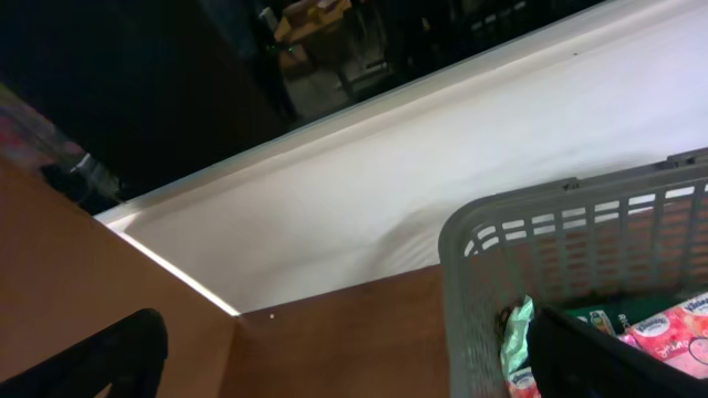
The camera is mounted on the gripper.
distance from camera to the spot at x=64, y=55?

about 58.3 centimeters

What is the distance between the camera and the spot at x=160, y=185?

about 77.0 centimeters

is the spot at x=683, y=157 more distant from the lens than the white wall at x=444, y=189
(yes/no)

no

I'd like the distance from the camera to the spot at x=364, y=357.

about 69.8 centimeters

